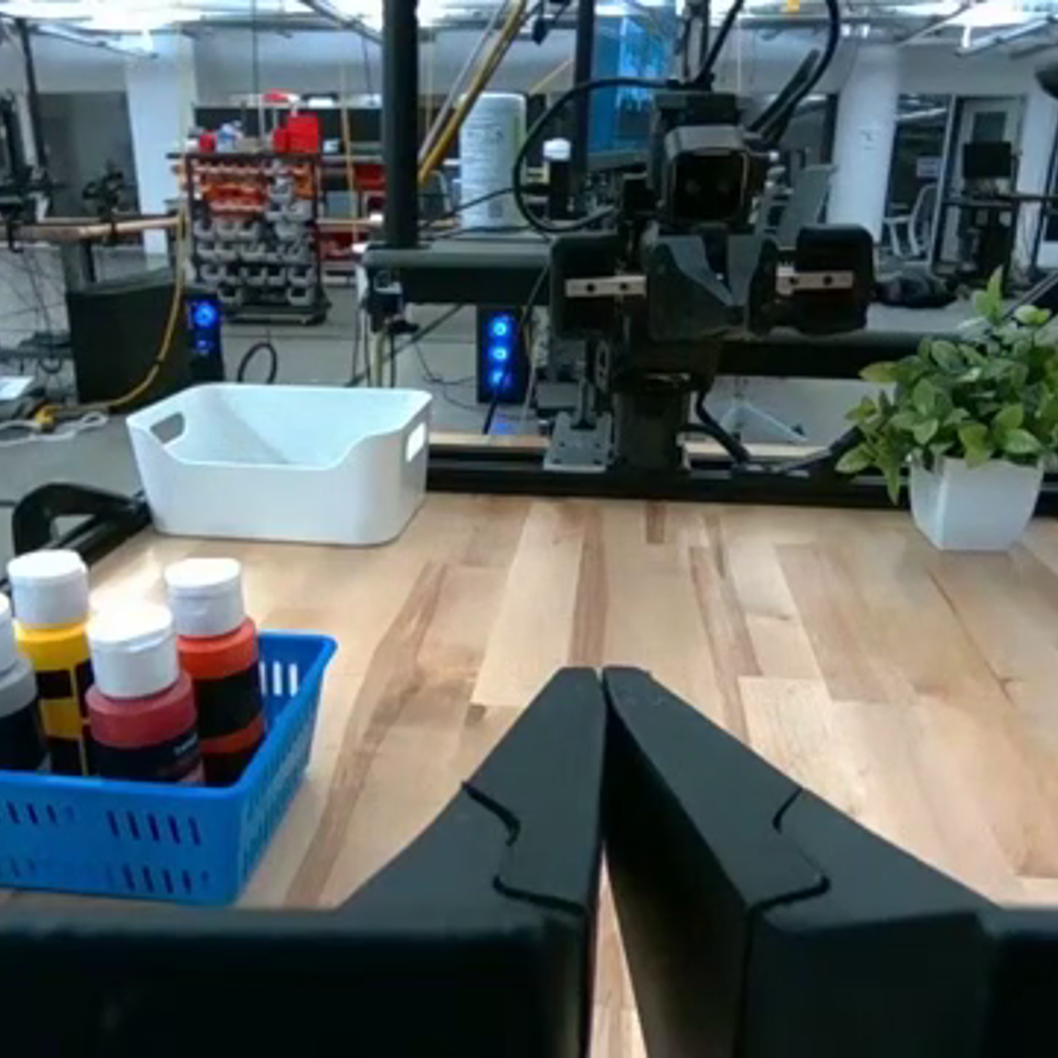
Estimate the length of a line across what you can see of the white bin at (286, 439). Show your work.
Physical size ≈ 19.7 cm
Edge pixels: (137, 455), (425, 470)
Size in pixels = √((425 - 137)² + (470 - 455)²) = 288 px
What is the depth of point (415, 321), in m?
1.33
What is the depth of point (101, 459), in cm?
386.5
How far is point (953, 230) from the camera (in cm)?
381.4
